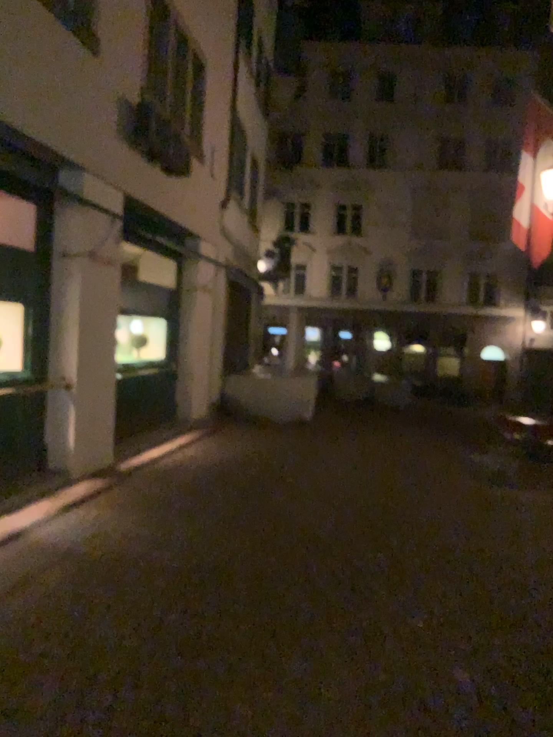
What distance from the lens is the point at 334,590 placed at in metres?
4.05

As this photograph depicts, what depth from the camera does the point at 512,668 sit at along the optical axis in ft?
10.7

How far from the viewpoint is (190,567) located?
168 inches

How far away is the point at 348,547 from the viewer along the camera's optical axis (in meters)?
4.86

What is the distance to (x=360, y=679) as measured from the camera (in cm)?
301

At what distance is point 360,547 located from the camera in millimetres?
4879

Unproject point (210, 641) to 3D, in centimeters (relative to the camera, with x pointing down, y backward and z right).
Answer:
(148, -327, -34)

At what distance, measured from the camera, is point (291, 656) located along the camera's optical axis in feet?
10.4

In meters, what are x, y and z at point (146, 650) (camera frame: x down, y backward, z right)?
(1.46, -3.13, -0.65)

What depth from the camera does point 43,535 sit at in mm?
4594

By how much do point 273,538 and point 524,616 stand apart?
6.24 ft

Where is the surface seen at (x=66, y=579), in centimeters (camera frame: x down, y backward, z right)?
(137, -391, -131)

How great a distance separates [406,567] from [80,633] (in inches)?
93.2

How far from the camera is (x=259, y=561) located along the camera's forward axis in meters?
4.47
